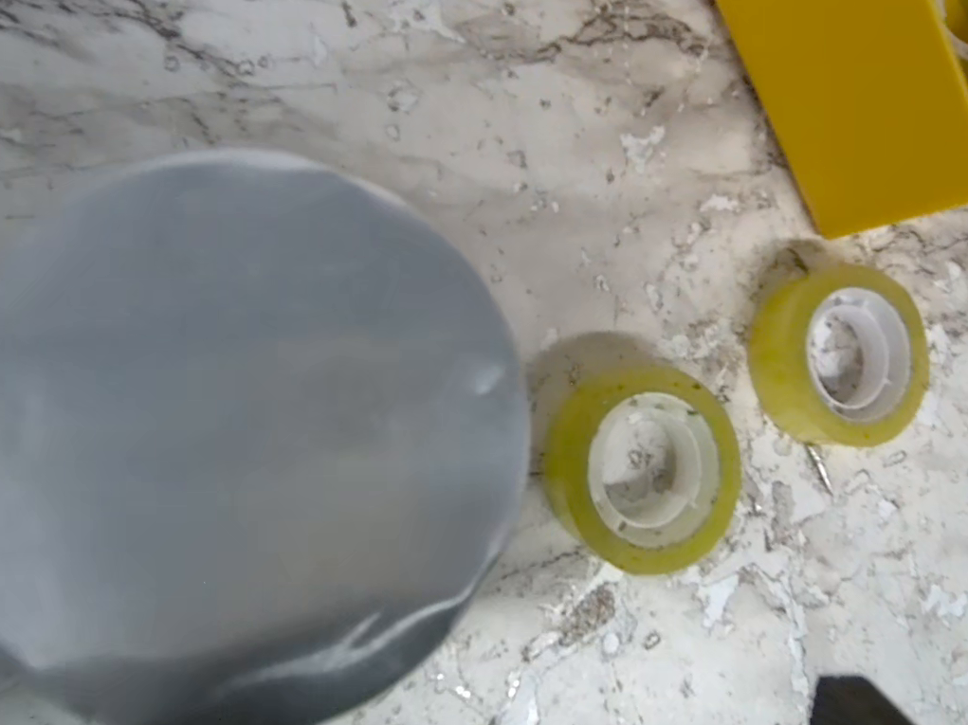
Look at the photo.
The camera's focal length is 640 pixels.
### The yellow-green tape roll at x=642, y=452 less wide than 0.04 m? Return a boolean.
False

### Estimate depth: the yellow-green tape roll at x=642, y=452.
Close to 17.6 cm.

